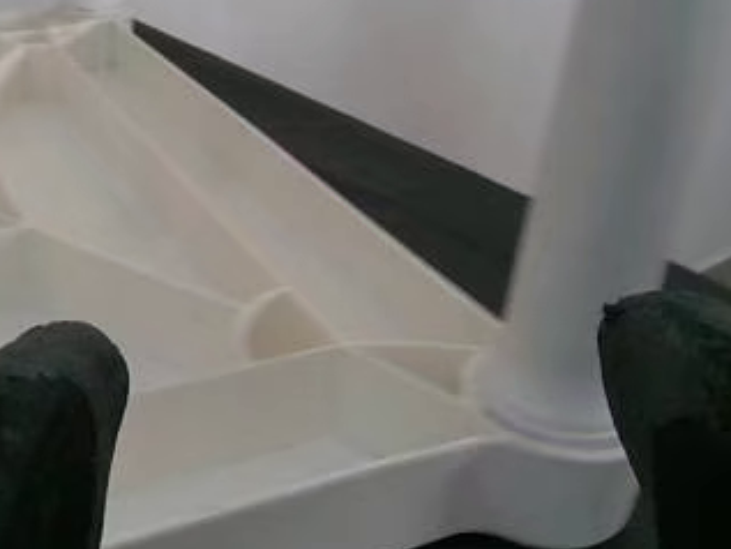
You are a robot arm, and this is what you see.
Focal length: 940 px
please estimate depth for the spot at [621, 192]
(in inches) 8.7 in, roughly.
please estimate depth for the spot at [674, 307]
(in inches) 3.6 in, roughly.
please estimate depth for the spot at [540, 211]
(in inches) 9.3 in, roughly.
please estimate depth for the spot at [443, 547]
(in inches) 10.1 in, roughly.
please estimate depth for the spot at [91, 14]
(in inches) 22.0 in, roughly.
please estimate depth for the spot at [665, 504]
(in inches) 3.4 in, roughly.
